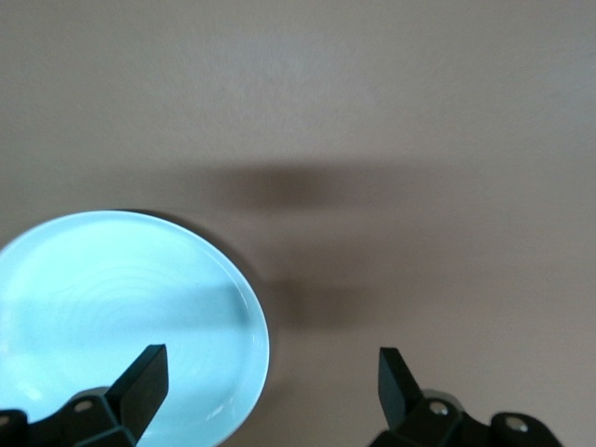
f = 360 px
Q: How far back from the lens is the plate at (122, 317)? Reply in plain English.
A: Depth: 24.2 cm.
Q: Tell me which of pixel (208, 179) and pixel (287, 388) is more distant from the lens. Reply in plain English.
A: Pixel (287, 388).
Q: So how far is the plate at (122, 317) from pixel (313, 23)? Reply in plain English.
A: My estimate is 22.3 cm.
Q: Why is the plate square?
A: The plate isn't square; it's round.
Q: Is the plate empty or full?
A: The plate looks empty in the part that's visible.
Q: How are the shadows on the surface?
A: Soft and blurry
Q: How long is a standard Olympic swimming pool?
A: A standard Olympic swimming pool is 50 metres long.
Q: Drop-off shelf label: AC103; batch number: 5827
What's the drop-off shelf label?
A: The drop-off shelf label is AC103.
